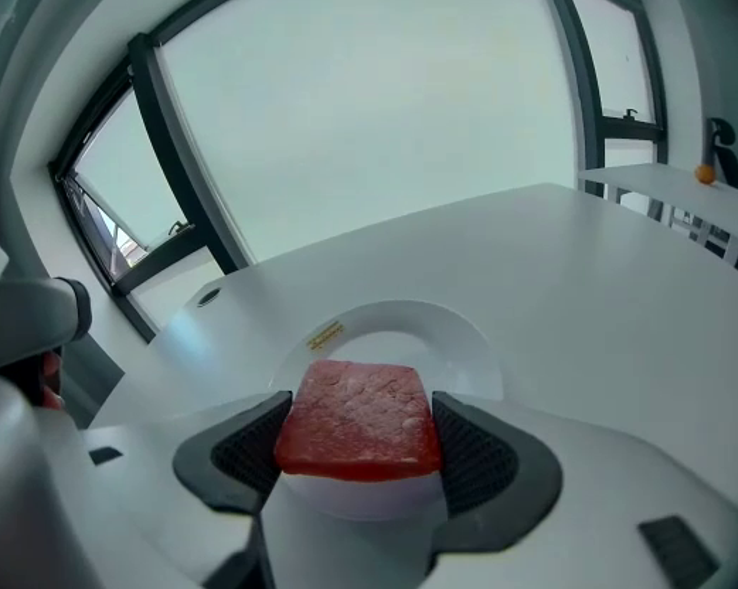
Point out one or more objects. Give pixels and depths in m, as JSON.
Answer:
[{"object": "white plate", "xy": [469, 343], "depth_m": 0.140}]

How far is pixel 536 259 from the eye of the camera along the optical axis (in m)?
0.191

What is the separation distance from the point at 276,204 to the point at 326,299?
25.90 inches

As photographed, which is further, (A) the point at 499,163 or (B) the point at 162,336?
(A) the point at 499,163

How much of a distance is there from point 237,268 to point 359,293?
29.08 inches

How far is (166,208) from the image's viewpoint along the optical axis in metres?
0.675

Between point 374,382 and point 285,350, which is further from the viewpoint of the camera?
point 285,350

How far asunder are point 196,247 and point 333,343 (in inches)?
34.38

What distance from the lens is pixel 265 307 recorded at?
0.907 ft

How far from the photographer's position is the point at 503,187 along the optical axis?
743 millimetres

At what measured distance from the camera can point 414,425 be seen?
3.07 inches

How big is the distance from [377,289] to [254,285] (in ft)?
0.820

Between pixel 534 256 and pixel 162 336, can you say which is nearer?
pixel 534 256

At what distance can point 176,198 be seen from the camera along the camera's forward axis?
22.84 inches

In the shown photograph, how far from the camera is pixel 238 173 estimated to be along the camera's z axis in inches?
25.27

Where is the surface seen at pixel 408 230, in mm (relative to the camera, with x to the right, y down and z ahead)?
(67, -107, 345)

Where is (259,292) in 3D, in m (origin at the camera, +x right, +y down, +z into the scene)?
(-0.178, -0.003, 0.325)

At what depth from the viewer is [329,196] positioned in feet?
2.386
